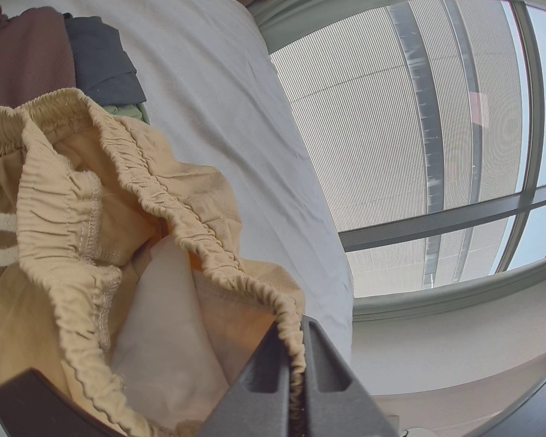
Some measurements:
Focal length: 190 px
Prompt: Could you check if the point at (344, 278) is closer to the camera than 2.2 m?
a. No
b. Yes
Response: b.

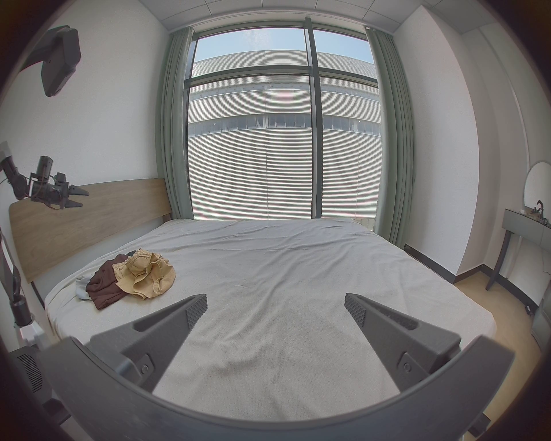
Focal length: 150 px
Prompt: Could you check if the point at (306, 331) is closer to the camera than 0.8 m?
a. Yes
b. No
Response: a.

